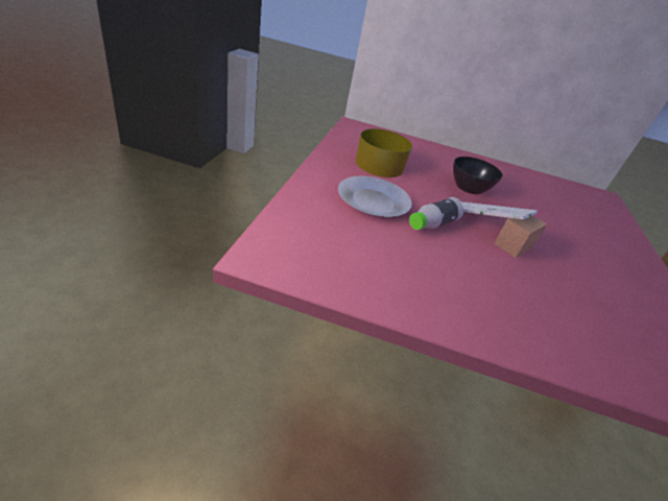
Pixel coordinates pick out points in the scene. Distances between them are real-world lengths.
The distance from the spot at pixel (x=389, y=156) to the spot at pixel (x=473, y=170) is 23.1 centimeters.
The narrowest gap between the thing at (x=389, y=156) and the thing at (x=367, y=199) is 3.9 centimeters.
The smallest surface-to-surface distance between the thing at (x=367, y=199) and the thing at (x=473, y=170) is 14.7 centimeters.
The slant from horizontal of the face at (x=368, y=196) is 0 degrees.
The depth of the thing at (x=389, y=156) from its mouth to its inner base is 5.9 centimeters.
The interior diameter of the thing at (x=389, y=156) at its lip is 11.7 centimeters.
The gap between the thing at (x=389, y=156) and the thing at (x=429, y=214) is 14.4 centimeters.
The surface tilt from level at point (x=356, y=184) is 21 degrees.
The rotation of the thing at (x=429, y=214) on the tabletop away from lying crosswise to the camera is 37 degrees.
